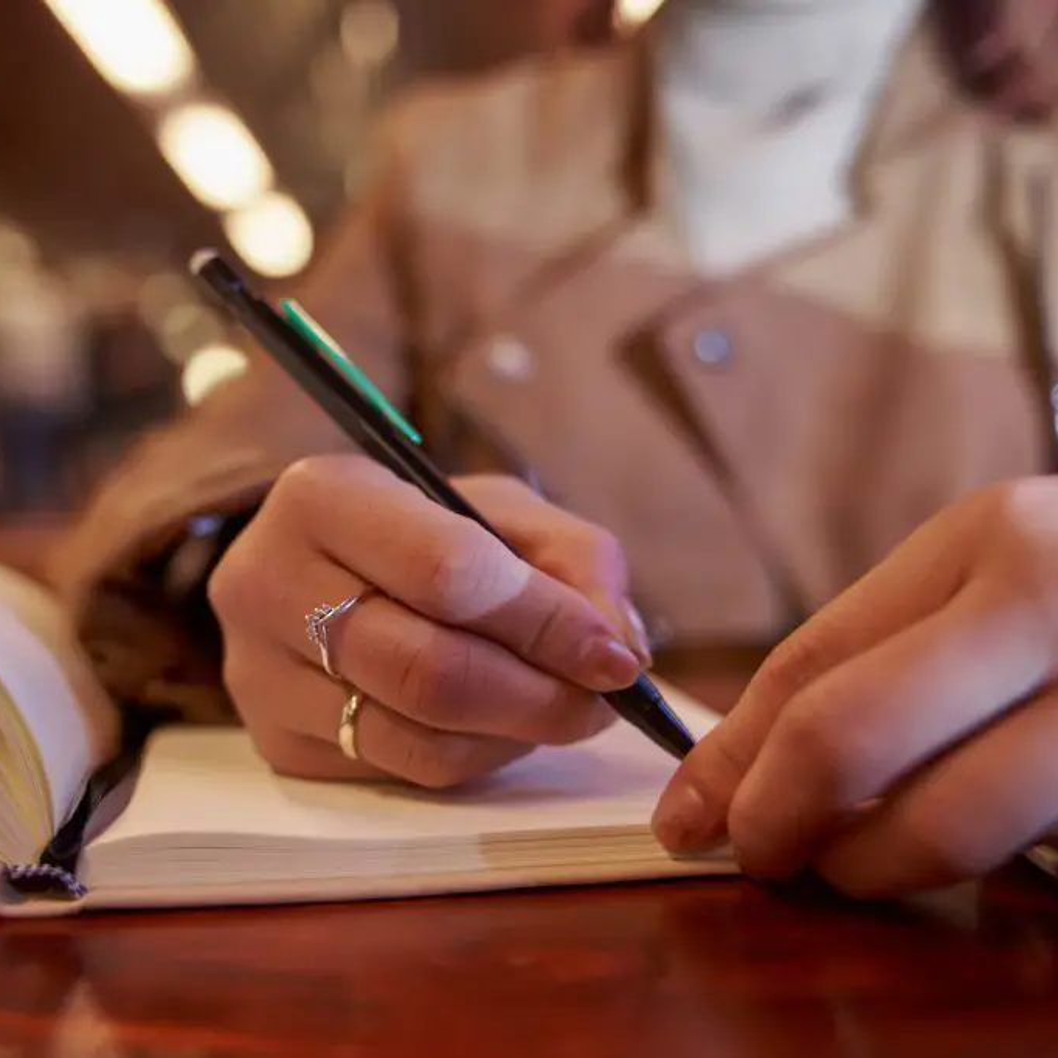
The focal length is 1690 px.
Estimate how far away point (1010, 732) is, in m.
0.263
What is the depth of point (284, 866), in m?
0.292
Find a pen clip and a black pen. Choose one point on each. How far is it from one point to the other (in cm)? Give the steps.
Pen clip: pixel (346, 366), depth ≈ 34.4 cm
Black pen: pixel (387, 441), depth ≈ 33.4 cm
Offset in the image plane ≈ 1.8 cm
Depth offset = 34.4 − 33.4 = 1.0 cm
Straight-line distance = √(offset in the image plane² + depth offset²) = √(1.8² + 1.0²) = 2.1 cm
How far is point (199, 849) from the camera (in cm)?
29.2
